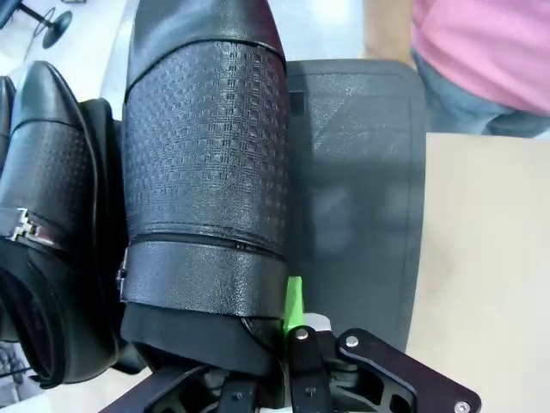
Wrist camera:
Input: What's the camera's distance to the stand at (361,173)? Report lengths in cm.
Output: 18.2 cm
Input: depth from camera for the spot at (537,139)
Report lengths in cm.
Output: 24.1 cm
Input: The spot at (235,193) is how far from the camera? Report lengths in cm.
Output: 9.7 cm
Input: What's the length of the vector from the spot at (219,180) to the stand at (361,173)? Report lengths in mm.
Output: 111 mm
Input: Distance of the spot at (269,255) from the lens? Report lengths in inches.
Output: 3.9 in
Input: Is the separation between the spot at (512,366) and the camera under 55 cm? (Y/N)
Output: Y
